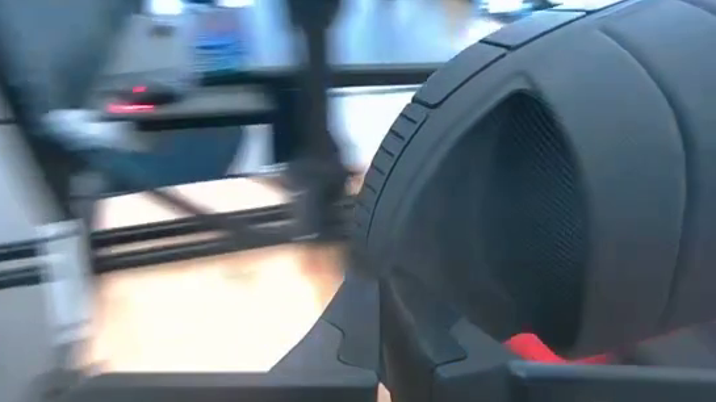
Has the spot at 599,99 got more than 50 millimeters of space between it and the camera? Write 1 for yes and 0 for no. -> 1
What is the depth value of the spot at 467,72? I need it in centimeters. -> It's 11.0 centimeters away.
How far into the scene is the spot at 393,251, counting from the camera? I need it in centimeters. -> Around 10.4 centimeters.
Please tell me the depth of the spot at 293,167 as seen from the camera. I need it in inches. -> Roughly 23.9 inches from the viewpoint.
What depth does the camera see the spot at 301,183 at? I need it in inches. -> 24.5 inches from the camera.
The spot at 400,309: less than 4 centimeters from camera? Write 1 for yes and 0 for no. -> 0
